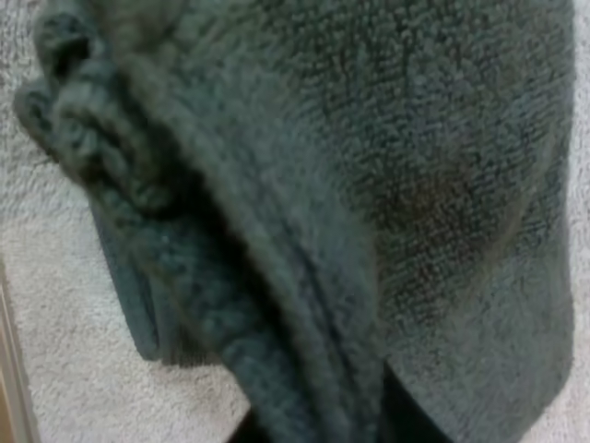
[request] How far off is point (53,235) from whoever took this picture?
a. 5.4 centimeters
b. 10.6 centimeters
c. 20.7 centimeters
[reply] c
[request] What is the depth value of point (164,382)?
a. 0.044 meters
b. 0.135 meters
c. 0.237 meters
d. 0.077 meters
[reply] c
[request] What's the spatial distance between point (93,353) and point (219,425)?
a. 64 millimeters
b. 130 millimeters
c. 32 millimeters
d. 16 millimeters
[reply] a
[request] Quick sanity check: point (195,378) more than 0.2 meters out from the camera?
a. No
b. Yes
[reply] b
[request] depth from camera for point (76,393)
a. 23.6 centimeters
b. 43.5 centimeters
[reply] a
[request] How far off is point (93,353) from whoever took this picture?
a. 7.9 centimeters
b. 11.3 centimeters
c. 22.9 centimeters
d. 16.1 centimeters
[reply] c
